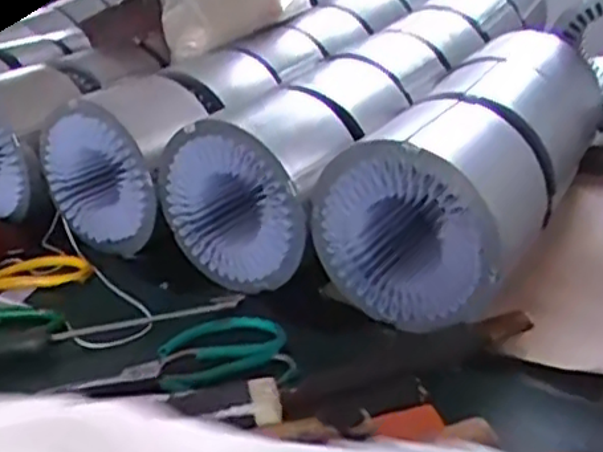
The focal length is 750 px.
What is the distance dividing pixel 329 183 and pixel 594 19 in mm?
458

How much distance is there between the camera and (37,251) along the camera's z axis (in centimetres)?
81.6

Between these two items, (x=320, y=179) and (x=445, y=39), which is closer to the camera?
(x=320, y=179)

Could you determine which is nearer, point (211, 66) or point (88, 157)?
point (88, 157)

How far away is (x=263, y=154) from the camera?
0.61 m

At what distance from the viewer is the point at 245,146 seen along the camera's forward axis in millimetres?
613

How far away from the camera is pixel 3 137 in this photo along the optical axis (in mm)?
768

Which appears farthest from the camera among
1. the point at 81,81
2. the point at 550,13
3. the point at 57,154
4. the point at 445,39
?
the point at 550,13

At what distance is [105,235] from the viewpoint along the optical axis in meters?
0.76

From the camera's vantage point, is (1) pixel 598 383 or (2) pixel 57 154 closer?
(1) pixel 598 383

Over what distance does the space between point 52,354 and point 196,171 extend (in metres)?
0.19

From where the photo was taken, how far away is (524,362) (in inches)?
21.43

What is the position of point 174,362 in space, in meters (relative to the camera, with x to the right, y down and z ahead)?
(-0.095, 0.102, 0.560)

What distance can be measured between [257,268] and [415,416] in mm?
237

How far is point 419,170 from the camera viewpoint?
0.53 meters

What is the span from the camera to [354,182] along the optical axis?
1.856 feet

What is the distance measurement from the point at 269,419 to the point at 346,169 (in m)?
0.20

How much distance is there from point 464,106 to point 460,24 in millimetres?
402

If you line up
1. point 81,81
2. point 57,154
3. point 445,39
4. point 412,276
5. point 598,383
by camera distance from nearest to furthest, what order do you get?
point 598,383 < point 412,276 < point 57,154 < point 81,81 < point 445,39

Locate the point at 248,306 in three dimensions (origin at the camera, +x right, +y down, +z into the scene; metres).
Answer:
(-0.047, 0.072, 0.669)

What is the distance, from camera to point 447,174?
0.52 metres

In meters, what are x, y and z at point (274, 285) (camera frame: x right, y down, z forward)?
(-0.023, 0.053, 0.663)

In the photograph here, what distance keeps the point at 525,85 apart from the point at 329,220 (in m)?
0.29
